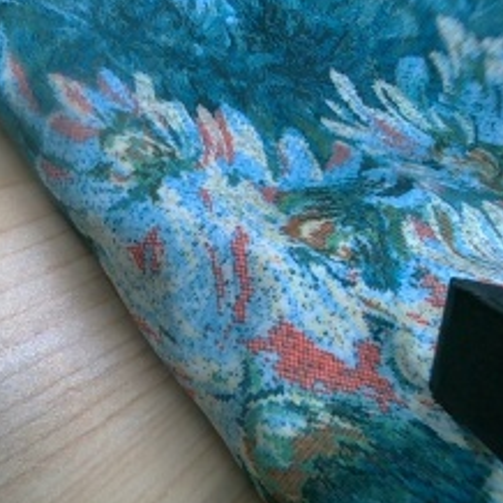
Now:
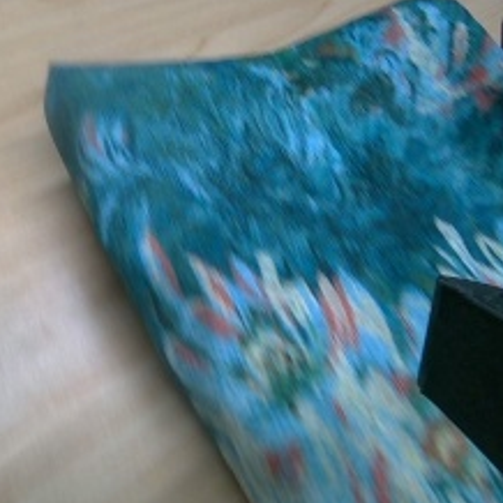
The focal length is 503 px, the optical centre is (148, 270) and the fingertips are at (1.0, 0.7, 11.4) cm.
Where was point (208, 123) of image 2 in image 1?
out of view
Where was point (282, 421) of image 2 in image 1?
[141, 205]
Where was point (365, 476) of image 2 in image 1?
[224, 250]
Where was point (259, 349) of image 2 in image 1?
[121, 138]
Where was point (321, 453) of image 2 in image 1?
[180, 234]
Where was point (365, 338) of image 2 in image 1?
[239, 155]
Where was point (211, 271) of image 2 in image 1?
[72, 82]
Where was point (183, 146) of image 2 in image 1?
out of view
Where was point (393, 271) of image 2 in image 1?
[278, 108]
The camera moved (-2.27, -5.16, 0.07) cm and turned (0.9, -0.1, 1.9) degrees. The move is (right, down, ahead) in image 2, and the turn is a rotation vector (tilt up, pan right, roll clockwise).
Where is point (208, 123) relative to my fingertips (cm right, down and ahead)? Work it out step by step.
In image 1: out of view, so can't triangulate
Depth by eye ≈ 16.8 cm
Right of the camera = (x - centre x) × depth / focal length = (208 - 148) × 16.8 / 503 = 2.0 cm
Down from the camera = (y - centre y) × depth / focal length = (123 - 270) × 16.8 / 503 = -4.9 cm
Offset = (right, down, depth) - fingertips = (2.0, -4.9, 16.8) - (1.0, 0.7, 11.4) = (1.0, -5.6, 5.4) cm
Between the fingers? no
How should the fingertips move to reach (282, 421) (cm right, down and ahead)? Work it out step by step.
In image 1: (141, 205)
Lens distortion: small
Without the rotation = (141, 205) rotated by (-0.9, 0.1, -1.9) degrees = (140, 213)
Shift in y = 213 - 421 = -208 px
Pixels from centre = 213 - 270 = -57 px
Depth = (focal length × move down - pixels from centre × move ahead) / shift = (503 × (-5.16) - (-57) × 0.07) / (-208) = (-2595.48 - (-3.99)) / (-208) = -2591.49 / (-208) = 12.5 cm
Right of the camera = (x - centre x) × depth / focal length = (282 - 148) × 12.5 / 503 = 3.3 cm
Down from the camera = (y - centre y) × depth / focal length = (421 - 270) × 12.5 / 503 = 3.8 cm
Offset = (right, down, depth) - fingertips = (3.3, 3.8, 12.5) - (1.0, 0.7, 11.4) = (2.3, 3.1, 1.1) cm
Between the fingers? no
